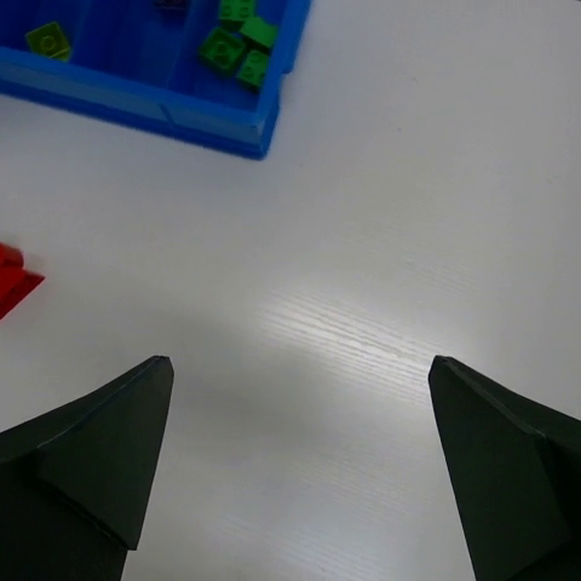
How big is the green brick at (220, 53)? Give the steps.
Actual size: about 3.6 cm
Edge pixels: (211, 68), (233, 35)
Apparent size = sqrt((233 - 211)^2 + (68 - 35)^2) = 40 px
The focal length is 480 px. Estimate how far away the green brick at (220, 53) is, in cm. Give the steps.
Depth = focal length * actual size / apparent size = 480 * 3.6 / 40 = 43.2 cm
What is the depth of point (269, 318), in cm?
43.0
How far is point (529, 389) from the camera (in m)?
0.430
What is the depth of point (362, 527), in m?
0.413
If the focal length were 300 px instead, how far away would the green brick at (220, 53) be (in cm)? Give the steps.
Depth = focal length * actual size / apparent size = 300 * 3.6 / 40 = 27.0 cm
